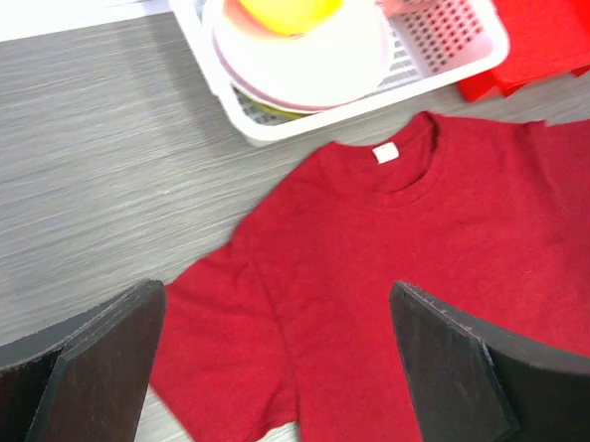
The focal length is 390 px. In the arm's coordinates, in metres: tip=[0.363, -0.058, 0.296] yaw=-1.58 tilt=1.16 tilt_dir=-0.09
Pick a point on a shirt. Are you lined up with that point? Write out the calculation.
Shirt: at (485, 214)
Going straight down, the gripper lands at: (231, 327)
Error right in the picture ≈ 0.325 m
Error up in the picture ≈ 0.146 m
Picture right, in the arm's axes = (cos(yaw), sin(yaw)) = (cos(-1.58), sin(-1.58)) = (-0.009, -1.000)
Picture up, in the arm's axes = (-sin(yaw), cos(yaw)) = (1.000, -0.009)
Move = error right × picture right + error up × picture up = 0.325 × (-0.009, -1.000) + 0.146 × (1.000, -0.009) = (0.143, -0.326) m
Target = tip + move = (0.363, -0.058) + (0.143, -0.326) = (0.506, -0.384) m
Distance to move = √(0.143² + (-0.326)²) = 0.356 m
Lined up (within 0.02 m)? 0.356 ≥ 0.02, so no
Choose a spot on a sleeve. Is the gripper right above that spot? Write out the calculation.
Sleeve: at (221, 372)
Going straight down, the gripper lands at: (231, 327)
Error right in the picture ≈ -0.009 m
Error up in the picture ≈ -0.045 m
Picture right, in the arm's axes = (cos(yaw), sin(yaw)) = (cos(-1.58), sin(-1.58)) = (-0.009, -1.000)
Picture up, in the arm's axes = (-sin(yaw), cos(yaw)) = (1.000, -0.009)
Move = error right × picture right + error up × picture up = -0.009 × (-0.009, -1.000) + (-0.045) × (1.000, -0.009) = (-0.045, 0.009) m
Target = tip + move = (0.363, -0.058) + (-0.045, 0.009) = (0.318, -0.049) m
Distance to move = √((-0.045)² + 0.009²) = 0.046 m
Lined up (within 0.02 m)? 0.046 ≥ 0.02, so no
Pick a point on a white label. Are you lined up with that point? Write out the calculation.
White label: at (385, 153)
Going straight down, the gripper lands at: (231, 327)
Error right in the picture ≈ 0.187 m
Error up in the picture ≈ 0.217 m
Picture right, in the arm's axes = (cos(yaw), sin(yaw)) = (cos(-1.58), sin(-1.58)) = (-0.009, -1.000)
Picture up, in the arm's axes = (-sin(yaw), cos(yaw)) = (1.000, -0.009)
Move = error right × picture right + error up × picture up = 0.187 × (-0.009, -1.000) + 0.217 × (1.000, -0.009) = (0.215, -0.189) m
Target = tip + move = (0.363, -0.058) + (0.215, -0.189) = (0.578, -0.247) m
Distance to move = √(0.215² + (-0.189)²) = 0.286 m
Lined up (within 0.02 m)? 0.286 ≥ 0.02, so no
